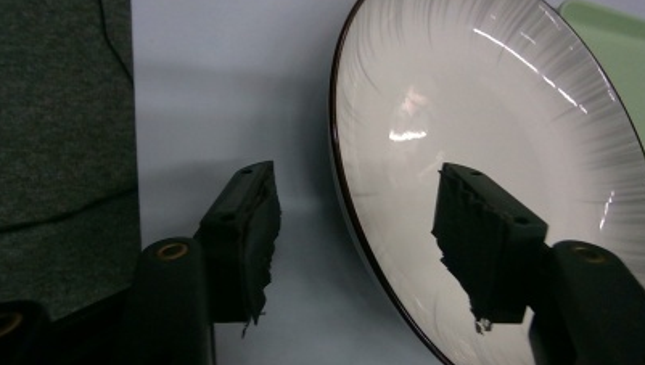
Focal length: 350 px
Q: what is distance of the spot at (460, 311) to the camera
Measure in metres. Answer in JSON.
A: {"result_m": 0.143}
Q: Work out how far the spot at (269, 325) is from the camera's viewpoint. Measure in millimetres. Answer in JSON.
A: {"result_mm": 113}
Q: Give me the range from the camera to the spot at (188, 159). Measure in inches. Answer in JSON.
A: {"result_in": 4.5}
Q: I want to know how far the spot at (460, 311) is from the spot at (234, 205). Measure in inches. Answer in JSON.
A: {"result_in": 4.4}
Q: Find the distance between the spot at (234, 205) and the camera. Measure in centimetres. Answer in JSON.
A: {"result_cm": 7.4}
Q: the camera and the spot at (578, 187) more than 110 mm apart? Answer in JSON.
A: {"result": true}
